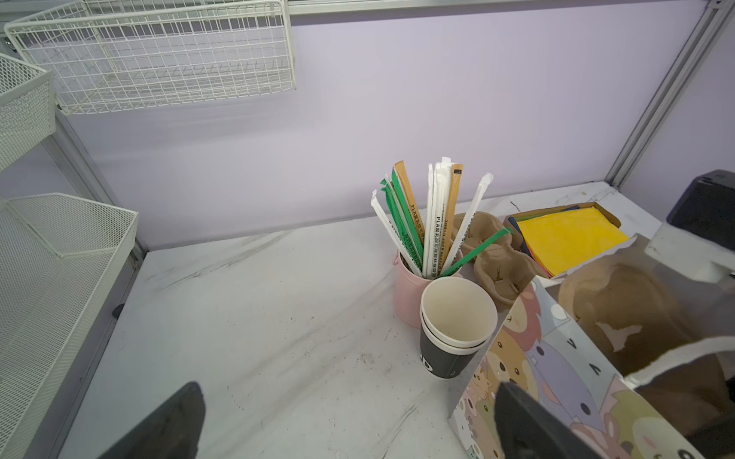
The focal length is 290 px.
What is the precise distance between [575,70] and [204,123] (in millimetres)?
724

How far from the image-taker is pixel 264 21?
16.59 inches

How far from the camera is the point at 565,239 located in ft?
1.81

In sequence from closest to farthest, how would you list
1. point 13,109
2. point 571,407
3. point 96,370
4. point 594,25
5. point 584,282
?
point 571,407 → point 584,282 → point 13,109 → point 96,370 → point 594,25

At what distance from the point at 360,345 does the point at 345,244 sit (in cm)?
21.8

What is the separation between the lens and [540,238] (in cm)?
55.3

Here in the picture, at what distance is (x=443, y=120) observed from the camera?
0.61 meters

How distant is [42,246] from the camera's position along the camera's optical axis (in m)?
0.38

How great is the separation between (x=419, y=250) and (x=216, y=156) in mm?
413

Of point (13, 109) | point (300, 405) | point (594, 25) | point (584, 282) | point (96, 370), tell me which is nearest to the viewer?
point (584, 282)

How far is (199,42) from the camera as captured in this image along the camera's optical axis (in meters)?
0.42

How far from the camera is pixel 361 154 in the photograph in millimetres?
610

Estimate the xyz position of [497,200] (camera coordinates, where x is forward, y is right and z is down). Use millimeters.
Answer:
(725, 314, -65)

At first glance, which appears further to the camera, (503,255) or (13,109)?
(503,255)

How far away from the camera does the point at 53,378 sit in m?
0.25

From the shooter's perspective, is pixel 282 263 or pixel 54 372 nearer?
pixel 54 372

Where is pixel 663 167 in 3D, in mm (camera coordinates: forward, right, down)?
(710, 686, -134)

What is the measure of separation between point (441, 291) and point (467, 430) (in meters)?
0.15

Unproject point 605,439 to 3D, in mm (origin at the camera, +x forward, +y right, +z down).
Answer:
(168, 134, 111)

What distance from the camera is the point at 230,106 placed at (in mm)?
497

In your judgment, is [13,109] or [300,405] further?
[300,405]

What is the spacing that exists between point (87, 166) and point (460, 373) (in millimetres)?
698

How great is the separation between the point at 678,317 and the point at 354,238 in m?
0.48
